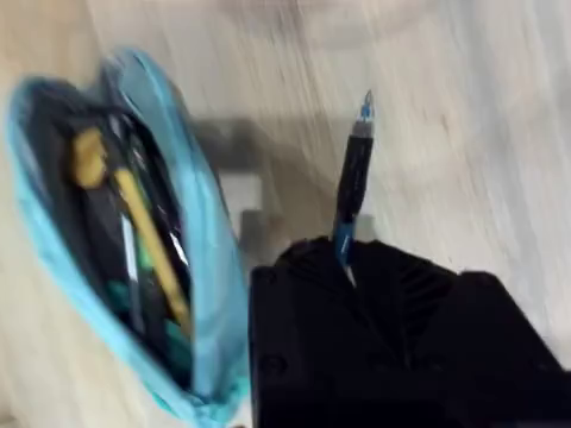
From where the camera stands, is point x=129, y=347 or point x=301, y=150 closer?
Pretty sure it's point x=129, y=347.
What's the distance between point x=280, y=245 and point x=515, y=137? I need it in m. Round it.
~0.17 m
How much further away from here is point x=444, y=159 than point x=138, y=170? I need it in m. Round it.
The gap is 0.05 m.
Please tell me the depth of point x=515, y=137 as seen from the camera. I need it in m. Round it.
Its depth is about 0.30 m.
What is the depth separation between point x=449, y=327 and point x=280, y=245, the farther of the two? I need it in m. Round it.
By about 0.17 m.
